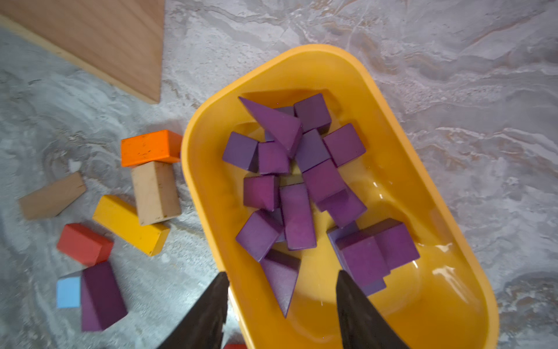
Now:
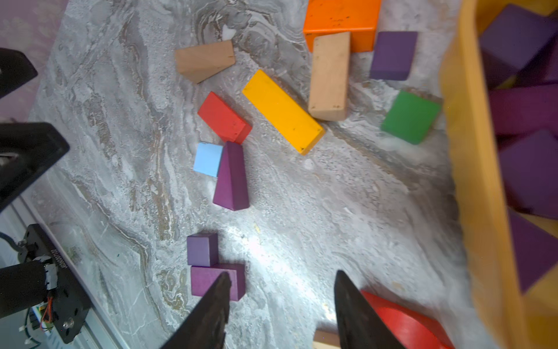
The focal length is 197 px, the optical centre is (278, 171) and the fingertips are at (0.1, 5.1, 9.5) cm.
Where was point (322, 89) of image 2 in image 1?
[145, 207]
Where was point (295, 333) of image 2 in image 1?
out of view
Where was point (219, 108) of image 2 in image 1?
[76, 238]
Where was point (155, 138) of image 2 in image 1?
[22, 281]
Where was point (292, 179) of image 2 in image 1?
[156, 274]
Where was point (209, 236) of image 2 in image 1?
out of view
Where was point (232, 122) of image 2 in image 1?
[89, 247]
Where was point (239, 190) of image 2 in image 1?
[109, 306]
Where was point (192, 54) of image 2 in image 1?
[40, 197]
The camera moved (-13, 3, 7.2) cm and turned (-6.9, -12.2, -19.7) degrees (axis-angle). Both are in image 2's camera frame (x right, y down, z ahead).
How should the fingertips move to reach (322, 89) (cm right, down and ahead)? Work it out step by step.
In image 1: (145, 207)
Lens distortion: small
Without the rotation = (145, 207) rotated by (6.9, 12.2, 19.7) degrees = (199, 146)
Shift in x = 199 - 322 = -123 px
Pixels from centre = 199 - 278 = -79 px
Depth = (focal length * move right - pixels from centre * move ahead) / shift = (197 * (-13) - (-79) * 7.2) / (-123) = (-2561 - (-568.8)) / (-123) = -1992.2 / (-123) = 16.2 cm
Right of the camera ~ 3.6 cm
Down from the camera ~ -6.3 cm
Offset = (right, down, depth) - fingertips = (3.6, -6.3, 16.2) - (0.1, 5.1, 9.5) = (3.5, -11.4, 6.7) cm
Between the fingers? no
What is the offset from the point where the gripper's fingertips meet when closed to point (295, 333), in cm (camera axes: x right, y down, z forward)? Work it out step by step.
In image 1: out of view, so can't triangulate
Depth ~ 18.5 cm
Right of the camera ~ 1.5 cm
Down from the camera ~ 14.3 cm
Offset = (right, down, depth) - fingertips = (1.5, 14.3, 18.5) - (0.1, 5.1, 9.5) = (1.4, 9.2, 9.0) cm
Between the fingers? no
